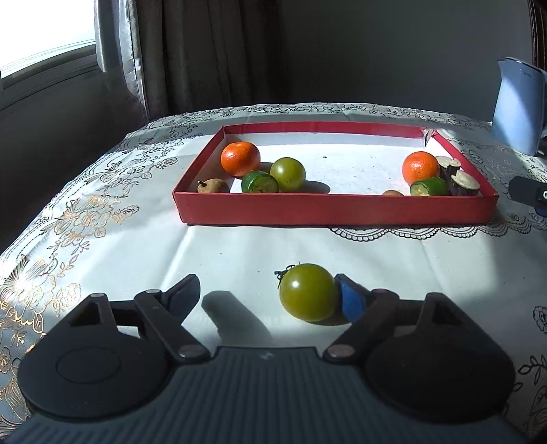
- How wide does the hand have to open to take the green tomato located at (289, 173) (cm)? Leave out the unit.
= 2.9
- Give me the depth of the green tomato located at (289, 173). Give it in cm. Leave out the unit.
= 23.3
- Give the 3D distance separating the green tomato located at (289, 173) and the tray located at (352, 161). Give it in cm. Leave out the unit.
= 11.6
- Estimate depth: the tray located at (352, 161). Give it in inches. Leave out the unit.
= 12.0
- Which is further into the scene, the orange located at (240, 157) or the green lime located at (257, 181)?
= orange
